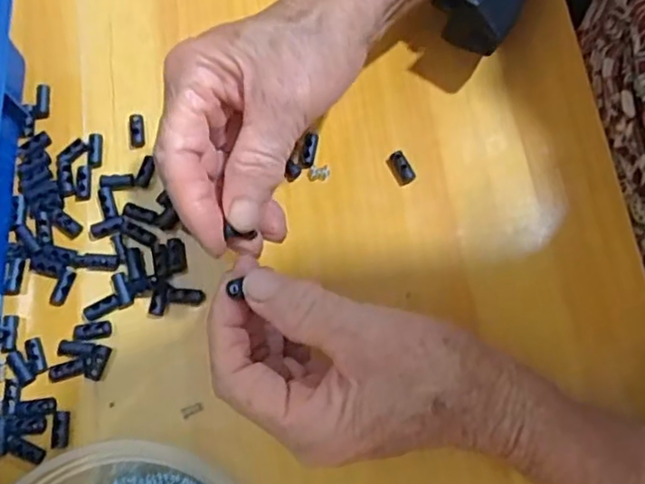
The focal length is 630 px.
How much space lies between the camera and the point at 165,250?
1.131 feet

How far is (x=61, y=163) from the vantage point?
361 millimetres

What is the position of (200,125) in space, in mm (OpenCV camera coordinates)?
(-52, -50, 269)

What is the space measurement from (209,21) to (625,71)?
249mm

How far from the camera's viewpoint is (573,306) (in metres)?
0.335

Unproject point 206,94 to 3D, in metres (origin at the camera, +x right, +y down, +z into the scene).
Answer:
(-0.050, -0.063, 0.268)

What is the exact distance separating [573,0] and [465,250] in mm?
254

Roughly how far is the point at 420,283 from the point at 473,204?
5.4 cm

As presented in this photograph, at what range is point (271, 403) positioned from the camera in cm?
24.6

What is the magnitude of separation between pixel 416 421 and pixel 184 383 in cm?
14.3

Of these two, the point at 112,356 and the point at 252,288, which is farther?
the point at 112,356

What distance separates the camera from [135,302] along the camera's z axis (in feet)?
1.127

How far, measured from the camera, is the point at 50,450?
32.3 centimetres

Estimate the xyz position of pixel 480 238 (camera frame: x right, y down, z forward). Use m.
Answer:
(0.088, -0.002, 0.347)

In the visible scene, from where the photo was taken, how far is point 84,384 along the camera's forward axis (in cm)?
33.3

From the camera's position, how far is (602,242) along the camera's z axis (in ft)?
1.123

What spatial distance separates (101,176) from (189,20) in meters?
0.115

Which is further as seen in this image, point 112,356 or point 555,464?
point 112,356

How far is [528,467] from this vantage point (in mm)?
256

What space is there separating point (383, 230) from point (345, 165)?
43 mm

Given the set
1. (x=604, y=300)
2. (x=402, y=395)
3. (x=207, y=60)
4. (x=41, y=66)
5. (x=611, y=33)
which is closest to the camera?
(x=402, y=395)

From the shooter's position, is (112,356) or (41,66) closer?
(112,356)

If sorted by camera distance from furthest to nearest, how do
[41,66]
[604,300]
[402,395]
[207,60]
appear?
[41,66] > [604,300] > [207,60] > [402,395]
